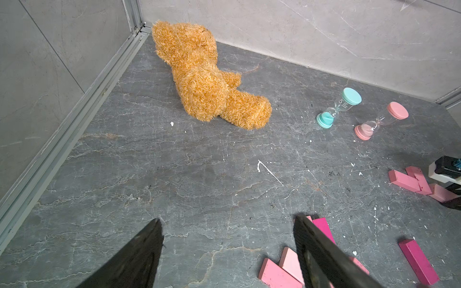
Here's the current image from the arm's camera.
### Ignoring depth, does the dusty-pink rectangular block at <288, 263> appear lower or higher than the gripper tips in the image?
lower

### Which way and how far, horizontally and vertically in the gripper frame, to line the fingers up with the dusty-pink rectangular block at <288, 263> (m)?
right 0.094 metres / down 0.194 metres

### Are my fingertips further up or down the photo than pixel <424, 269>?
up

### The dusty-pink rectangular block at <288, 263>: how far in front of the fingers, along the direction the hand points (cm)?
approximately 8.2 centimetres

